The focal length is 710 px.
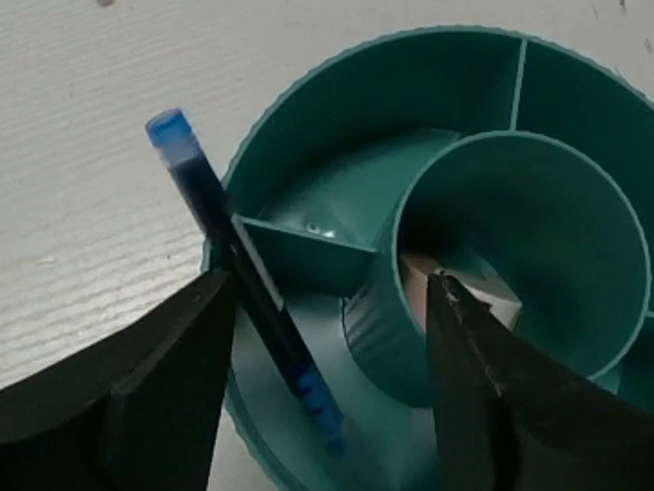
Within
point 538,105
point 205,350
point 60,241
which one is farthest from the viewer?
point 60,241

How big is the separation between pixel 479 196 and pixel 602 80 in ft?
0.166

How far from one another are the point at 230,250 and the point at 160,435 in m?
0.082

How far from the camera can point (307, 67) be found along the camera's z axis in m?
0.300

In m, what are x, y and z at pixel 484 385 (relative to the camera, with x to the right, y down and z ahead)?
(0.019, 0.017, 0.087)

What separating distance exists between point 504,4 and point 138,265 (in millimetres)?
197

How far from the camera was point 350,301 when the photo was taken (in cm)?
22.7

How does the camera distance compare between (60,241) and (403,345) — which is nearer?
(403,345)

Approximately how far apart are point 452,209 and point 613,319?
6.3 centimetres

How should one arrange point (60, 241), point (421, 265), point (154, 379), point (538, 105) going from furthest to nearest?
point (60, 241), point (538, 105), point (421, 265), point (154, 379)

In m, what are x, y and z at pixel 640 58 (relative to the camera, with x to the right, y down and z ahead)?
(0.144, -0.086, 0.317)

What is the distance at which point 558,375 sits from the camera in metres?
0.090

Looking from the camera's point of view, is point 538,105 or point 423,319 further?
point 538,105

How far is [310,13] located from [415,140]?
85 mm

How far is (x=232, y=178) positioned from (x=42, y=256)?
119 millimetres

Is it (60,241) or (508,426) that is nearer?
(508,426)

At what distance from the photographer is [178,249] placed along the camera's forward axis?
0.275 m

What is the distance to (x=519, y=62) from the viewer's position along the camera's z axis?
7.98 inches

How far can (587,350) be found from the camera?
0.179 metres

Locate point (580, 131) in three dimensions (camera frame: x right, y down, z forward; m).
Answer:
(0.084, -0.038, 0.230)

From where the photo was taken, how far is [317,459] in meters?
0.216

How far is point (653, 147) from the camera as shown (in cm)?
21.0

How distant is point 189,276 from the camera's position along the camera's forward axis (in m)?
0.273
